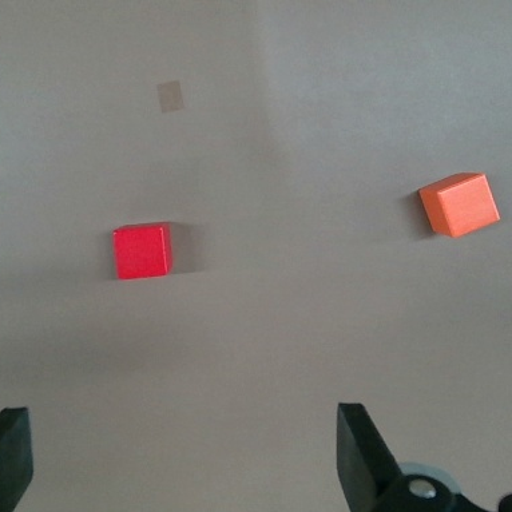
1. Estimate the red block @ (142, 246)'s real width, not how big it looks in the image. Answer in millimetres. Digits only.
53
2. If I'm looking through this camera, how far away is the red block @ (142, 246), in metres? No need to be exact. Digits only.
0.50
